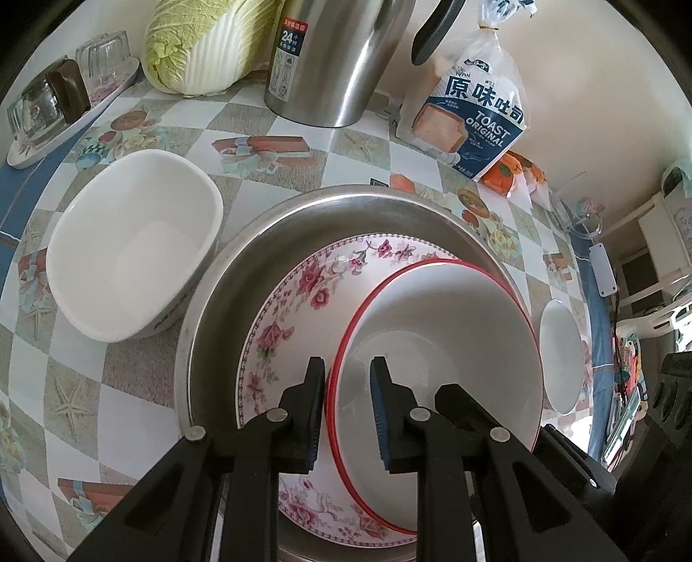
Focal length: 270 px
**Question:** Depth check: which is nearer the camera, the spot at (319, 496) or the spot at (421, 345)?
(1) the spot at (421, 345)
(2) the spot at (319, 496)
**Answer:** 2

**Question:** the camera and the red-rimmed bowl at pixel (437, 342) less than 37 cm apart?
(1) Yes
(2) No
**Answer:** 1

**Question:** Tell me which of the spot at (200, 153) and the spot at (403, 420) is more distant from the lens.
(1) the spot at (403, 420)
(2) the spot at (200, 153)
**Answer:** 2

**Question:** What's the depth of the spot at (432, 240) in this frame?
(1) 10.9 cm
(2) 17.4 cm
**Answer:** 2

**Question:** Quick check: how far is the spot at (222, 118) from the red-rimmed bowl at pixel (437, 342)?
(1) 29.5 cm
(2) 17.5 cm
**Answer:** 1

**Question:** I want to know how far the spot at (421, 345) is from the spot at (319, 496).
(1) 40.9 cm
(2) 20.7 cm
(3) 10.5 cm
**Answer:** 3

**Question:** Quick one: the spot at (222, 118) or the spot at (490, 205), which is farther out from the camera?
(1) the spot at (222, 118)
(2) the spot at (490, 205)
**Answer:** 2

